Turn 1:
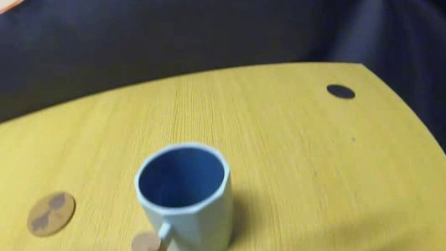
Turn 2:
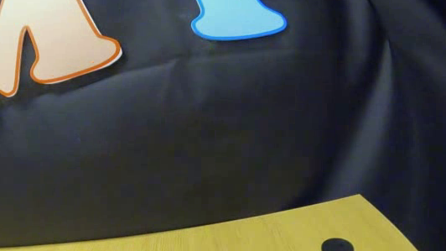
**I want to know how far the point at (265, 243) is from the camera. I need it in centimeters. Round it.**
The estimated depth of the point at (265, 243) from the camera is 39 cm.

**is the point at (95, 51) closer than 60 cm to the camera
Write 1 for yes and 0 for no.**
1

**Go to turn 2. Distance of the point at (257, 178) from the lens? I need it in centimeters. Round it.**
Looking through the camera, the point at (257, 178) is about 48 cm away.

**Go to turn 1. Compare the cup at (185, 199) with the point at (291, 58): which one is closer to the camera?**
The cup at (185, 199) and the point at (291, 58) differ in depth, and the closer of them is the cup at (185, 199).

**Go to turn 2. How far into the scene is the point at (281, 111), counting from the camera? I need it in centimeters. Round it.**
The point at (281, 111) appears at a camera distance of 47 cm.

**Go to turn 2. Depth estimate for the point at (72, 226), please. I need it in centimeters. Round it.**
The depth of the point at (72, 226) is 41 cm.

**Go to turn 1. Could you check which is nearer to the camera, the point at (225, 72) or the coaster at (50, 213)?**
Of the coaster at (50, 213) and the point at (225, 72), the one nearer the lens is the coaster at (50, 213).

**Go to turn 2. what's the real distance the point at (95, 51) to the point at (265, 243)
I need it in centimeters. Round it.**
In the real scene, the point at (95, 51) and the point at (265, 243) are separated by 43 cm, point to point.

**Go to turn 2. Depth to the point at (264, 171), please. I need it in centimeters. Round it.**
Seen from the camera, the point at (264, 171) lies at a depth of 48 cm.

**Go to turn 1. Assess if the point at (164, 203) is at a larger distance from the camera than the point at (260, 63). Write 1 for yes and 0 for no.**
0

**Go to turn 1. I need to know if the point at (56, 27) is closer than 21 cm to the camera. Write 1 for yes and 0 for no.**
0

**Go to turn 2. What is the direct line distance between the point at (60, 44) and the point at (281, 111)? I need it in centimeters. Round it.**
The distance separating the point at (60, 44) and the point at (281, 111) is roughly 38 cm.

